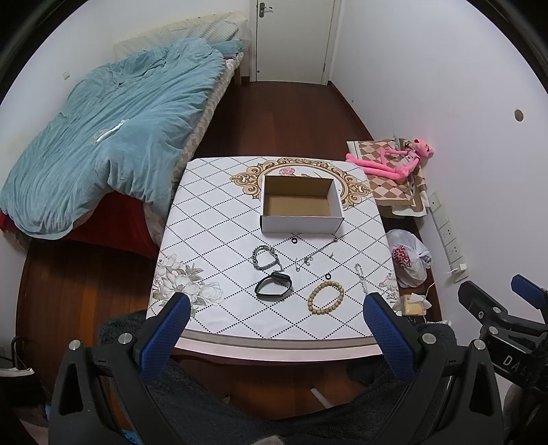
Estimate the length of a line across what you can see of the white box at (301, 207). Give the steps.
Physical size: about 14.4 cm
Opposite edges: (301, 233), (302, 176)
Size in pixels = sqrt((302 - 301)^2 + (233 - 176)^2) = 57 px
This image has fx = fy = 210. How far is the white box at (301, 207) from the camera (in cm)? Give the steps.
Distance from the camera = focal length * physical size / size in pixels = 210 * 14.4 / 57 = 53.1 cm
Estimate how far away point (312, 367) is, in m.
0.72
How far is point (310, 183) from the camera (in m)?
0.53
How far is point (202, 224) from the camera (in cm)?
50.8
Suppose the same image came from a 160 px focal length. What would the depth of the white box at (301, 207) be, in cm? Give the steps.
Distance from the camera = focal length * physical size / size in pixels = 160 * 14.4 / 57 = 40.4 cm
